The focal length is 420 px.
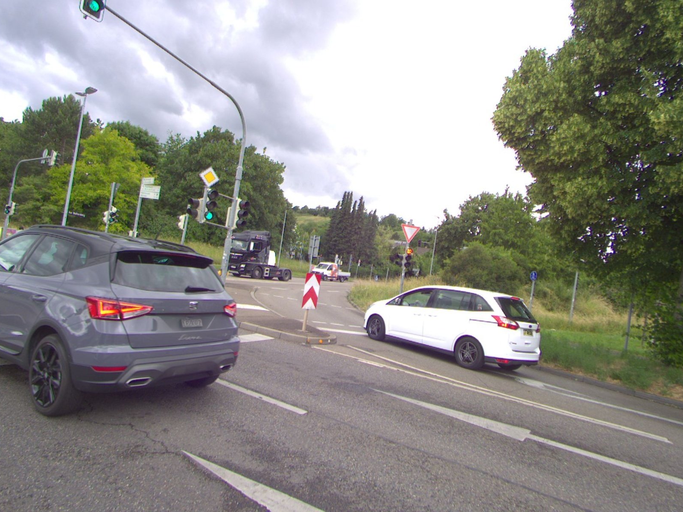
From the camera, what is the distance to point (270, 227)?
63319 mm

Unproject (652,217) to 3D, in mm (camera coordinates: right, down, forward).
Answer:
(7031, -834, 9600)

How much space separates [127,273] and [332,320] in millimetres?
11057

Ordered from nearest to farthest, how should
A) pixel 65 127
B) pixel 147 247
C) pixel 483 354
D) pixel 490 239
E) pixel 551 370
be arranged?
pixel 483 354
pixel 551 370
pixel 490 239
pixel 147 247
pixel 65 127

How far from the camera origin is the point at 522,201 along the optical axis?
113 ft

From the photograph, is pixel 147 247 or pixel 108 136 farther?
pixel 108 136

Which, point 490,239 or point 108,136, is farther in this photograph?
point 108,136

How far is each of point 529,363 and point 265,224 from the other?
186 ft

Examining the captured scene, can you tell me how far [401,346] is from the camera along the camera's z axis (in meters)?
10.6

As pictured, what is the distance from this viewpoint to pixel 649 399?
8.75m

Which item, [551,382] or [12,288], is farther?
[551,382]

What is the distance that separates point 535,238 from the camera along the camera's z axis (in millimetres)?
33527

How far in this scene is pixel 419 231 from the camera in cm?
1800

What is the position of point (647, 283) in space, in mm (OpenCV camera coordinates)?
(8576, 735, 11874)

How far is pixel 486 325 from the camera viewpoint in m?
8.51

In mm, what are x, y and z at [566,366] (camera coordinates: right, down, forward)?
(5615, 2652, 10493)

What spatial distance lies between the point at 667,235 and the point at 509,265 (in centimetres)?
1658

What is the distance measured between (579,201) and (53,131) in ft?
178

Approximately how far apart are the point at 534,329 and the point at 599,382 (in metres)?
2.38

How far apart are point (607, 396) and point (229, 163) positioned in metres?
54.7

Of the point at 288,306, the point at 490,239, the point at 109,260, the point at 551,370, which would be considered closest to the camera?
the point at 109,260

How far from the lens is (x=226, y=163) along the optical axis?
5603 cm

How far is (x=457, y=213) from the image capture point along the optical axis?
4519cm
